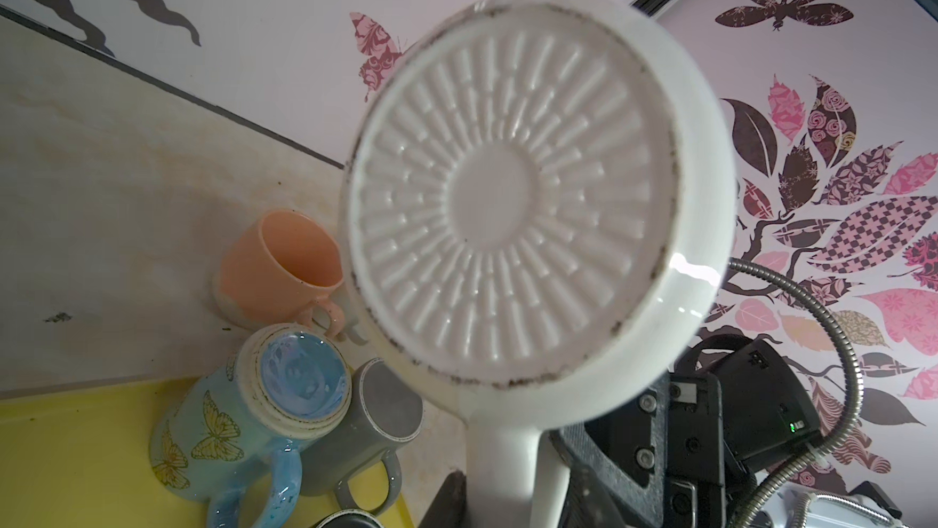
Reading across the image the way English is read, which one comes later, the white glazed ceramic mug near <538, 205> or the grey mug near <382, 423>?
=> the white glazed ceramic mug
Would an arrow drawn from the gripper pointing toward the orange mug near <279, 274> aim to the left or right?
=> left
A tray lid slides in from the camera's right side. Which is hidden first: the white glazed ceramic mug near <538, 205> or the orange mug near <279, 274>?
=> the white glazed ceramic mug
Does `assert z(the white glazed ceramic mug near <538, 205>) <= z(the grey mug near <382, 423>)` pass, with z the distance along the camera's optical axis?
=> yes
